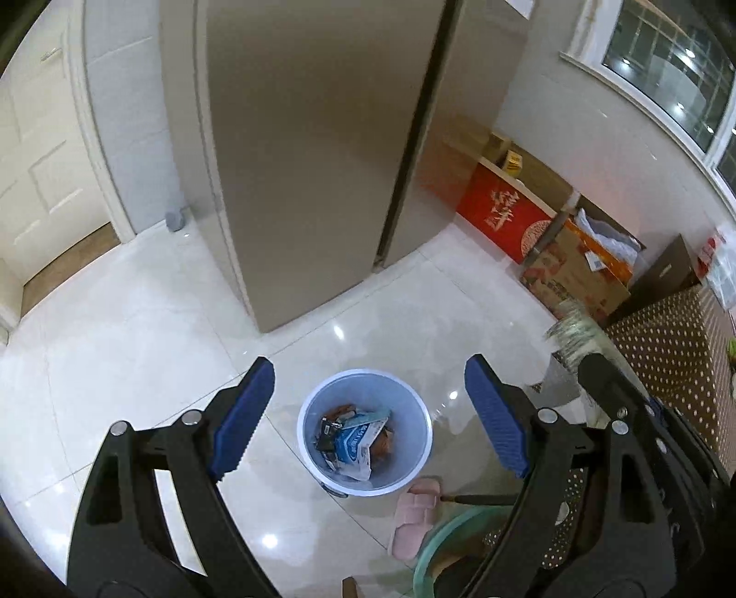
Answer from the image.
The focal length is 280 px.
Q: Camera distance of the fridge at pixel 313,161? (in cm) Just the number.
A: 45.9
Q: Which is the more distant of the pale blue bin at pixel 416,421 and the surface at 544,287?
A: surface at 544,287
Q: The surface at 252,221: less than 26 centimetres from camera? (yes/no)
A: No.
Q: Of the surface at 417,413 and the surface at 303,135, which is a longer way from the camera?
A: surface at 417,413
